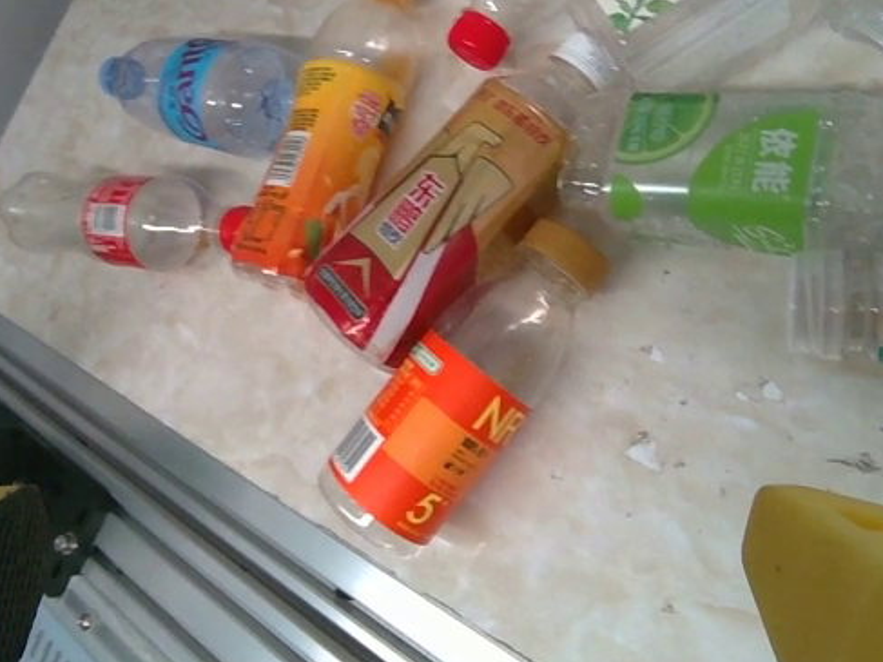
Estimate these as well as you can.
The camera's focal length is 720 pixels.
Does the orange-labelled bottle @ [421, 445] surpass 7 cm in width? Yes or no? No
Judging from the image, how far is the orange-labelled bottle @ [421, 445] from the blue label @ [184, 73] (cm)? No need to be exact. 28
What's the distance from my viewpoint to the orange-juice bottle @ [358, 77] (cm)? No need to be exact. 39
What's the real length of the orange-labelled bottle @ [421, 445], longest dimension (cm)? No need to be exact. 16
